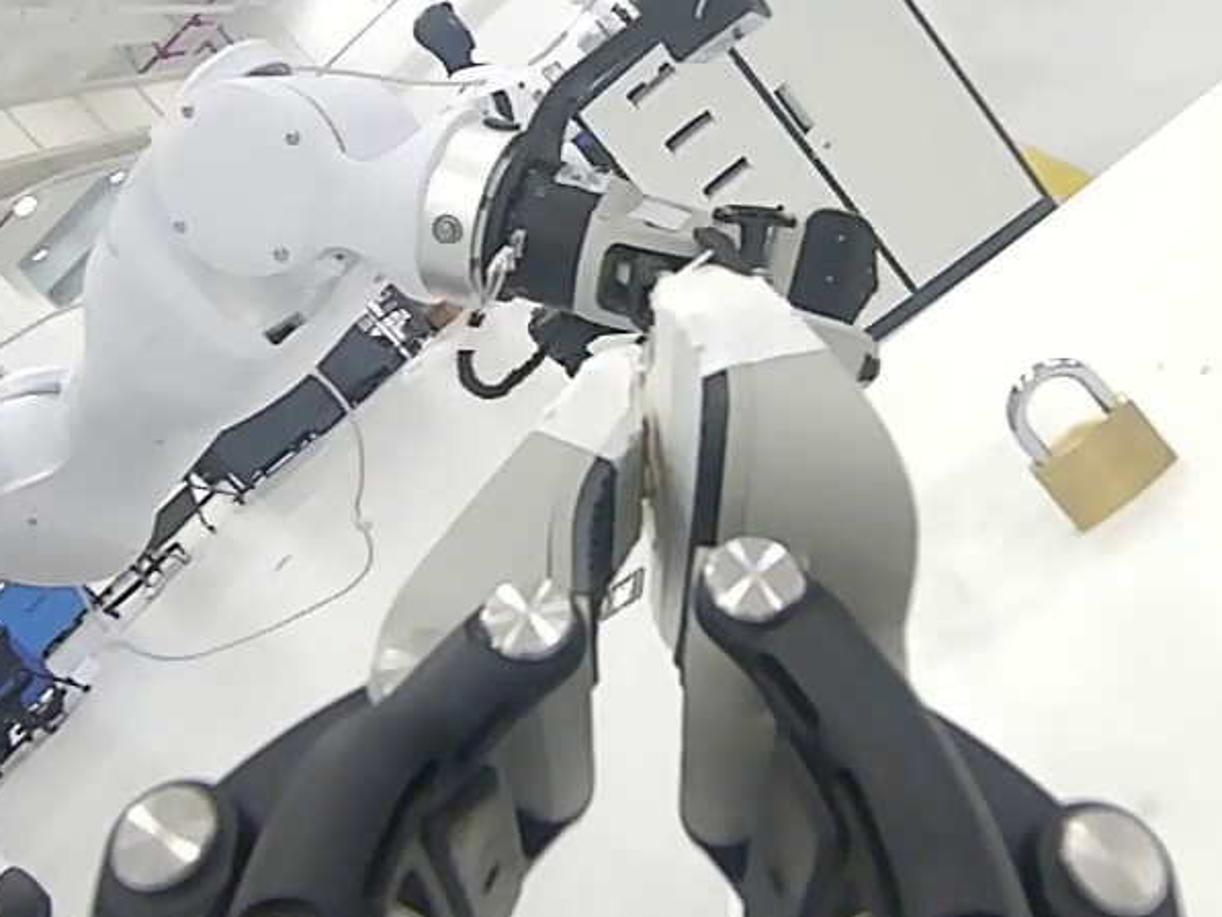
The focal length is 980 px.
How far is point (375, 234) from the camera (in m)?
0.354
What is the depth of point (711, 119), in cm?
246.1
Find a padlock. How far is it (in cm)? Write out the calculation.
Location: (1110, 455)
Edges: (1034, 472), (1125, 401)
Apparent size = sqrt((1125 - 1034)^2 + (472 - 401)^2) = 115 px
Real size ≈ 4.3 cm
Distance from the camera = focal length * real size / apparent size = 980 * 4.3 / 115 = 36.6 cm
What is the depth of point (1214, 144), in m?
0.517
